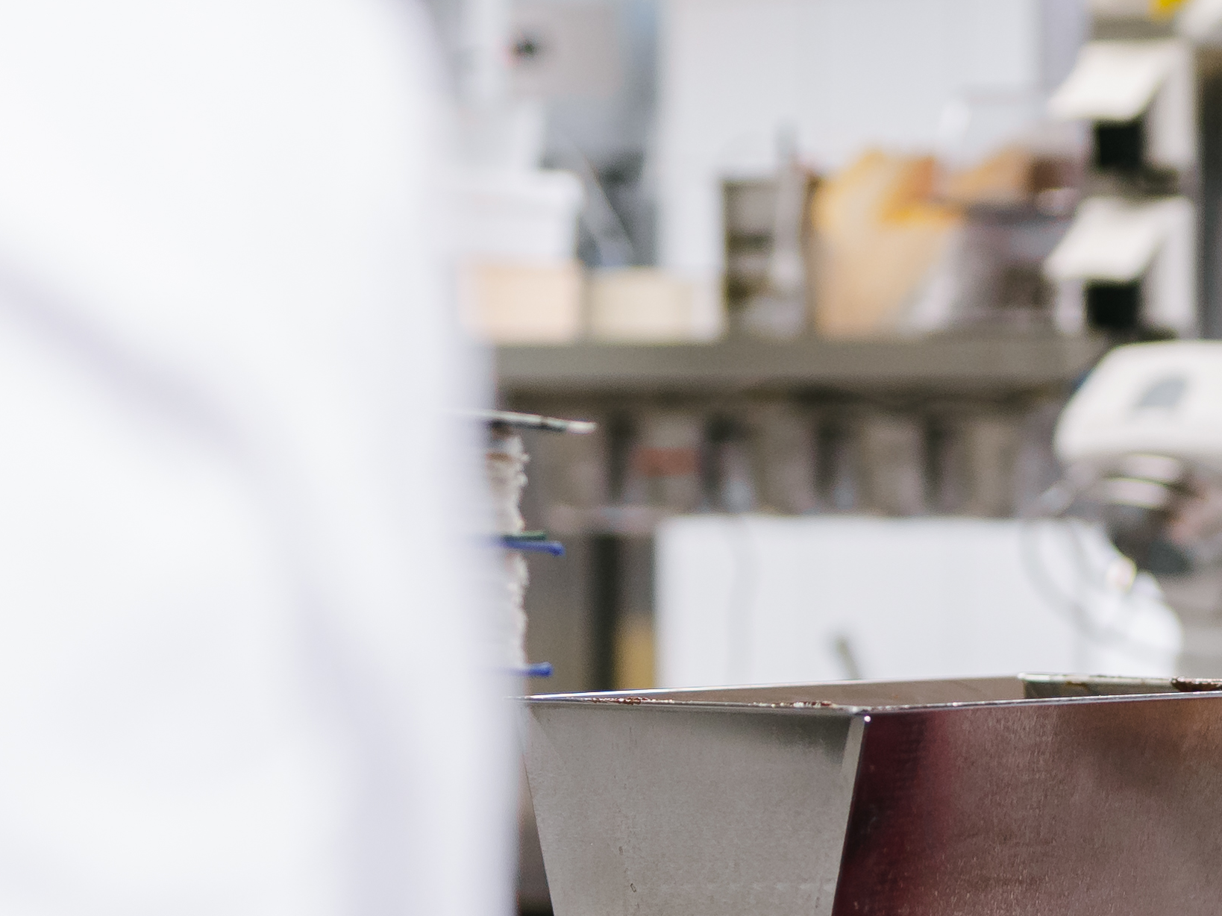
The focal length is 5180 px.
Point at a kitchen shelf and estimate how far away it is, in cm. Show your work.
Position in the image: (801, 369)
Opposite edges: (494, 376), (1108, 347)
Apparent span = sqrt((1108 - 494)^2 + (376 - 347)^2) = 615 px
True span ≈ 52.2 cm
Depth = focal length * true span / apparent span = 5180 * 52.2 / 615 = 439.7 cm
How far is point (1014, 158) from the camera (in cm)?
439.9
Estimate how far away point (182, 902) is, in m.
1.726
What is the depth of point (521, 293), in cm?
459.0
